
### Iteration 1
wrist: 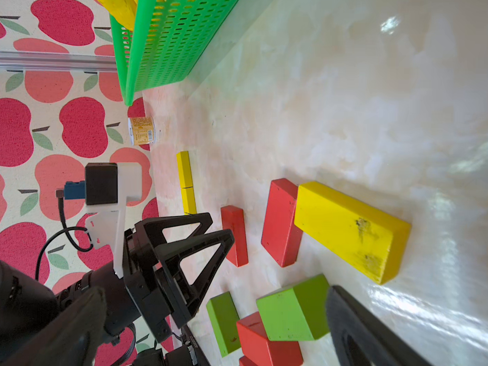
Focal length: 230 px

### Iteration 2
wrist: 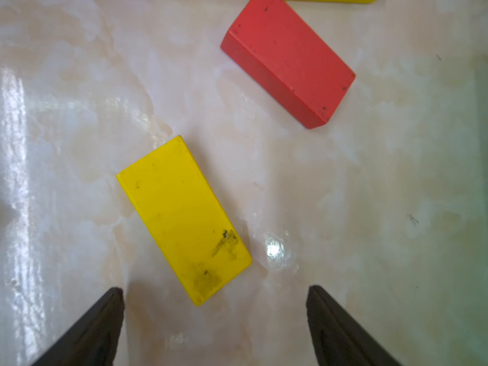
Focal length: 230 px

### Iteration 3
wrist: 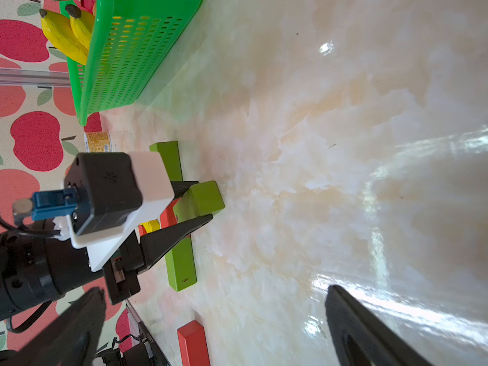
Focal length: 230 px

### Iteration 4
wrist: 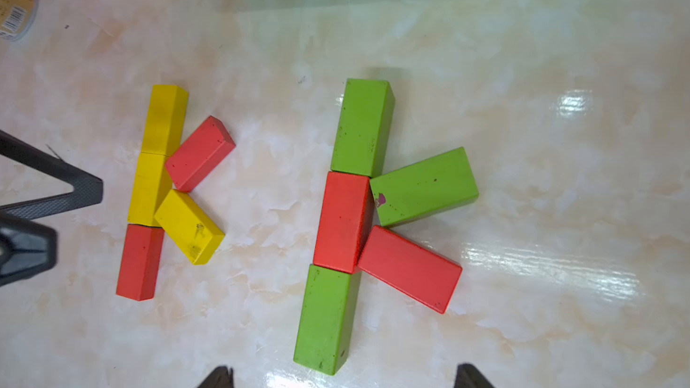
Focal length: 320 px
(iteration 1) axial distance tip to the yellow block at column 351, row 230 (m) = 0.04
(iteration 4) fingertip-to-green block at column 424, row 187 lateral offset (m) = 0.05 right
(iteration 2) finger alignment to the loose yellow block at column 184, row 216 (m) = 0.01 left and 0.03 up
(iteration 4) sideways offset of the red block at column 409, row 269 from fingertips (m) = 0.04 right
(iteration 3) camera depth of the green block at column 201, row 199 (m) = 0.23
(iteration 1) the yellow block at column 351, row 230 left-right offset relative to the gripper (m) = 0.08 right
